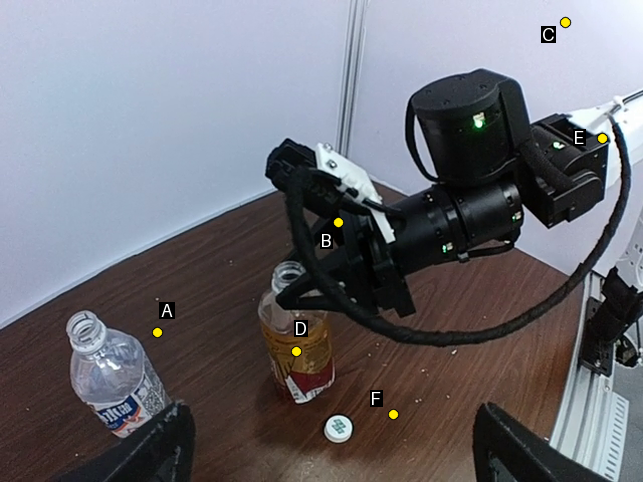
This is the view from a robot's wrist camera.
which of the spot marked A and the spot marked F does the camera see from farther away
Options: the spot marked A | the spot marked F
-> the spot marked A
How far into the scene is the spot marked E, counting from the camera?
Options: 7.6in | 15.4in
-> 7.6in
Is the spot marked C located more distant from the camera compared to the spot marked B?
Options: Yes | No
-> Yes
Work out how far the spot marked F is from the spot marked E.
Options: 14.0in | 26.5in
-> 14.0in
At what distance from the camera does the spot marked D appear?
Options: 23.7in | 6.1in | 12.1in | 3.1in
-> 12.1in
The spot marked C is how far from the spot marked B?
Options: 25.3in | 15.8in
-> 25.3in
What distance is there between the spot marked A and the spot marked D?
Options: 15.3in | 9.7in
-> 9.7in
